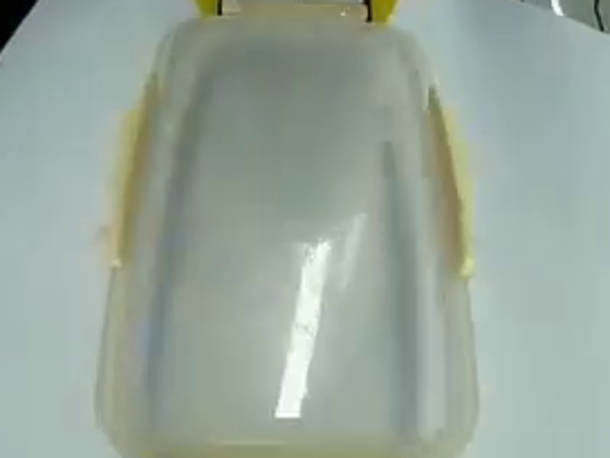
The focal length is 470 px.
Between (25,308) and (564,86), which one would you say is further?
(564,86)

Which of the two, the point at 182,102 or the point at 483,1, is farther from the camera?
the point at 483,1

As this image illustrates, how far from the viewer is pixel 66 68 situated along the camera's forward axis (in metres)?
0.244

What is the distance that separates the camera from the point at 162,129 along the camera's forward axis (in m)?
0.158

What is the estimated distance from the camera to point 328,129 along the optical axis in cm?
16.2

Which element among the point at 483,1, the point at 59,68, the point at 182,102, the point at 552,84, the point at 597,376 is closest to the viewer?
the point at 182,102

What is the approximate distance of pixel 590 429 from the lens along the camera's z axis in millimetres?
178

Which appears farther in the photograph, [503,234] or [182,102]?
[503,234]

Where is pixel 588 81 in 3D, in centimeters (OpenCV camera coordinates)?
(20.3, -10.6, 28.2)

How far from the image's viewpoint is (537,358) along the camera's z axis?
0.191 metres

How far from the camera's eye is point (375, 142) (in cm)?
16.1

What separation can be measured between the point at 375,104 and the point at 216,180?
0.213 ft

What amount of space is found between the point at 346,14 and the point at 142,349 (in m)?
0.155

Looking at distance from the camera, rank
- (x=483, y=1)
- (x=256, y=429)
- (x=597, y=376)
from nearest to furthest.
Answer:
(x=256, y=429), (x=597, y=376), (x=483, y=1)

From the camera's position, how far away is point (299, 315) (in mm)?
132

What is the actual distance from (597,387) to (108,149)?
268 mm

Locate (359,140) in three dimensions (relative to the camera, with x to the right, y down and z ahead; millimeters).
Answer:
(19, -30, 160)

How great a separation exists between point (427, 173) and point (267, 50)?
0.078m

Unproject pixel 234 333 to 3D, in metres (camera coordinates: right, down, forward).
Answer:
(-0.020, 0.029, 0.129)

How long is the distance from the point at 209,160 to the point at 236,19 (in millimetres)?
68

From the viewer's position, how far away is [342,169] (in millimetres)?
155

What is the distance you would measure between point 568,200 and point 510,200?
0.040 m

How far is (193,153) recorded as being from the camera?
0.155m
